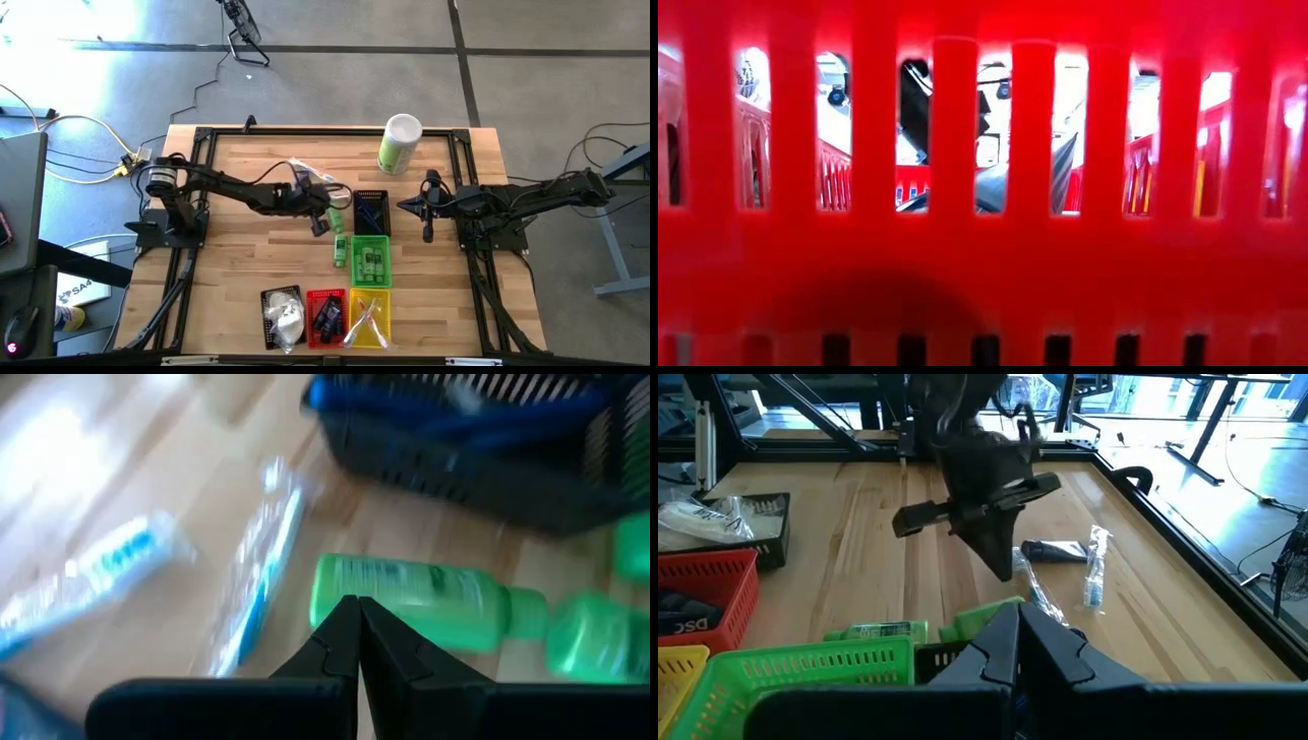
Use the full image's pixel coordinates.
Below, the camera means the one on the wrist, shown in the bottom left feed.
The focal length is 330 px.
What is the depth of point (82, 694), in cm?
14.8
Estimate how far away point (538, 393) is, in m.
0.195
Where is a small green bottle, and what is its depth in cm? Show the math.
Location: (406, 603)
Opposite edges: (314, 589), (546, 620)
Apparent size = √((546 − 314)² + (620 − 589)²) = 234 px
True size ≈ 10.0 cm
Distance from the camera = focal length × true size / apparent size = 330 × 10.0 / 234 = 14.1 cm
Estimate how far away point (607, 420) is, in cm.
17.8
